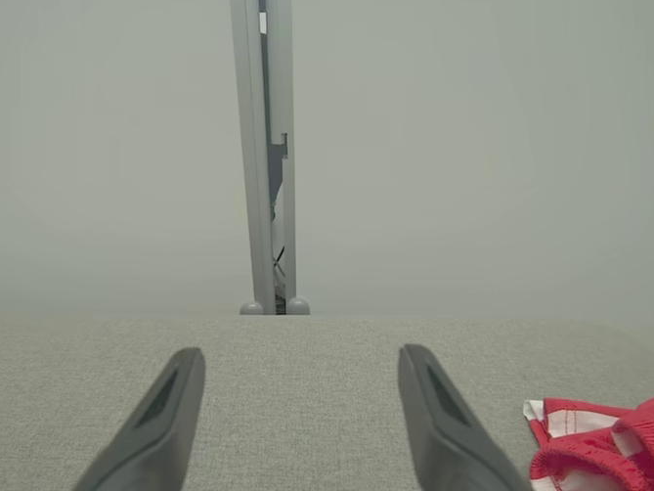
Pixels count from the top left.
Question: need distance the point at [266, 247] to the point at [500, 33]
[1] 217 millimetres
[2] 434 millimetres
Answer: 2

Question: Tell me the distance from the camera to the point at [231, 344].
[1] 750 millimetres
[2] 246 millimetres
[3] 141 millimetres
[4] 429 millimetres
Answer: 4

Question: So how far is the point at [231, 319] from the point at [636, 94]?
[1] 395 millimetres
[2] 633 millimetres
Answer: 2

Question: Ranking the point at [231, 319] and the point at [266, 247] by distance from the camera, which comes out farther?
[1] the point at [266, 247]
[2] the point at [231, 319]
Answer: 1

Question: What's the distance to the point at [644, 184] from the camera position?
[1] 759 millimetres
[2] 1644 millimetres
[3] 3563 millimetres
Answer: 1

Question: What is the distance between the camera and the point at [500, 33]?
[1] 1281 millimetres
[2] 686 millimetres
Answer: 2

